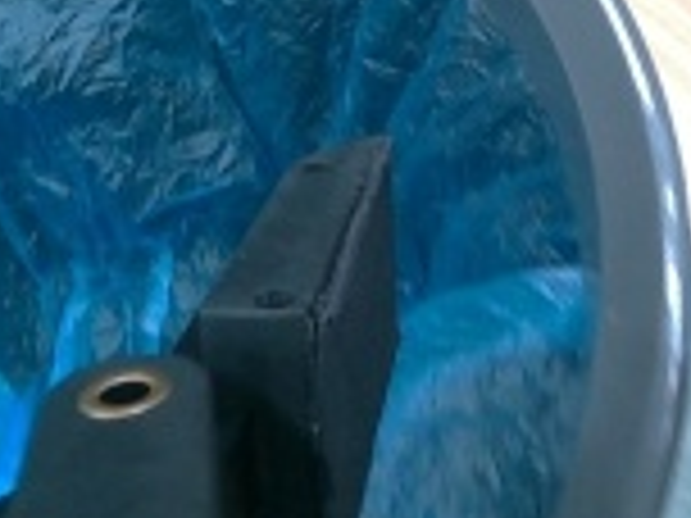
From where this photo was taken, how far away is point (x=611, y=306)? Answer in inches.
5.2 inches
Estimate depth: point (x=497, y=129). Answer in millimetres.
182 millimetres
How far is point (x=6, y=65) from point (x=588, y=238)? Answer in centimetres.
14.2 centimetres
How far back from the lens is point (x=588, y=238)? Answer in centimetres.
14.7 centimetres
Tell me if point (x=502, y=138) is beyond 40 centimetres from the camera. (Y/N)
N
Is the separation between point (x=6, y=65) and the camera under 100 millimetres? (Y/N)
N
